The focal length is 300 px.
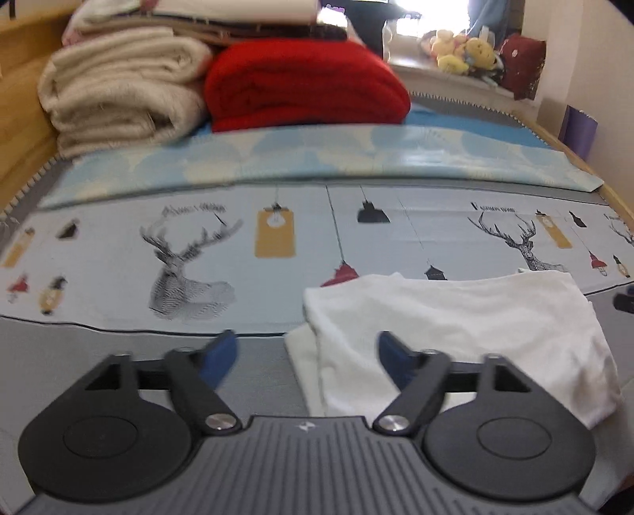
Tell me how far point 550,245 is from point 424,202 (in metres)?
0.31

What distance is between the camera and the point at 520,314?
35.2 cm

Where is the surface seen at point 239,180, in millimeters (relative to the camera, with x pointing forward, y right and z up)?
(578, -146, 173)

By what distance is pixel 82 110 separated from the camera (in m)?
0.61

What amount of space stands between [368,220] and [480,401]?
462 mm

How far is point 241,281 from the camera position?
1.329 ft

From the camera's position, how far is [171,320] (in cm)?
35.6

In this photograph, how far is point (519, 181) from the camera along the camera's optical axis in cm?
64.8

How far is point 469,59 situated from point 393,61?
438 mm

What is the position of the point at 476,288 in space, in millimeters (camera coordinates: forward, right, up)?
(393, 251, -37)

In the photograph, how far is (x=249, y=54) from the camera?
24.33 inches

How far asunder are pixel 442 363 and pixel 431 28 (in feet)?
7.72

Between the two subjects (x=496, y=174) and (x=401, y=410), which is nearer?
(x=401, y=410)

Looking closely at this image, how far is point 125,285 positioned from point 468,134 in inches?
40.02

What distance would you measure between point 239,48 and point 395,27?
1.68 meters

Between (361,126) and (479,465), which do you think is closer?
(479,465)

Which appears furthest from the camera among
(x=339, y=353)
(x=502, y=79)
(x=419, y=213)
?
(x=502, y=79)

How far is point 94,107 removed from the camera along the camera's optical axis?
2.016 ft

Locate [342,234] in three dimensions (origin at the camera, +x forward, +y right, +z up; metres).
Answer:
(0.479, 0.052, 0.049)

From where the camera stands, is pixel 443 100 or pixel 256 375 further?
pixel 443 100

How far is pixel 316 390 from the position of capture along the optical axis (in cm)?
30.0

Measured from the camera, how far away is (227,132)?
0.76 meters

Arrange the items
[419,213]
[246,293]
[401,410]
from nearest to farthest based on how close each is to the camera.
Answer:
[401,410], [246,293], [419,213]
